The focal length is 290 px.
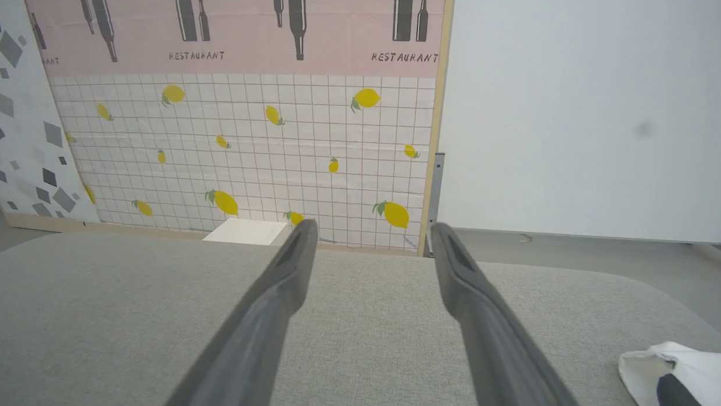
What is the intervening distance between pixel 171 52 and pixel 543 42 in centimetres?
109.6

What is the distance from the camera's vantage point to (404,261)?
428mm

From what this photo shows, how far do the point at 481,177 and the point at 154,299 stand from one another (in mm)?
976

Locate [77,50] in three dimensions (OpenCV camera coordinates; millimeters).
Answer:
(-891, -480, 868)

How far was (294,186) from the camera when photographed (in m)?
0.95

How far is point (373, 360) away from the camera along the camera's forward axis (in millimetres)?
263

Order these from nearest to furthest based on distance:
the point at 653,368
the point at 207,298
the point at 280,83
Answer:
the point at 653,368 → the point at 207,298 → the point at 280,83

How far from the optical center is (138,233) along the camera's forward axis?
1110 millimetres

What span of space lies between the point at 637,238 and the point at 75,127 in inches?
80.96

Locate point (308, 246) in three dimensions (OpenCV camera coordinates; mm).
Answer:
(-17, 15, 96)

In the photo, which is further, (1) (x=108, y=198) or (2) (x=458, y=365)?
(1) (x=108, y=198)

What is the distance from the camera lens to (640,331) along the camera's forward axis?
0.31m

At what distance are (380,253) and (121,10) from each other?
3.541 ft

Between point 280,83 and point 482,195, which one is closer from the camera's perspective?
point 280,83

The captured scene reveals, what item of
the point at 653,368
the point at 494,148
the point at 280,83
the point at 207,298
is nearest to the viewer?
the point at 653,368

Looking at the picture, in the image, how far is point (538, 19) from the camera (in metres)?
0.81

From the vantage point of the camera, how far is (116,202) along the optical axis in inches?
42.87

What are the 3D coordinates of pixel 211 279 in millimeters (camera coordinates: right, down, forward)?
(-193, 100, 373)

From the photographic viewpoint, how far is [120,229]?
3.734 feet

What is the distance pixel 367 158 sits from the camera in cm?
87.9

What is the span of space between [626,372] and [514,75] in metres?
0.86

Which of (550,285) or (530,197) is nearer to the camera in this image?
(550,285)

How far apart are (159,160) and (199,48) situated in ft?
1.33
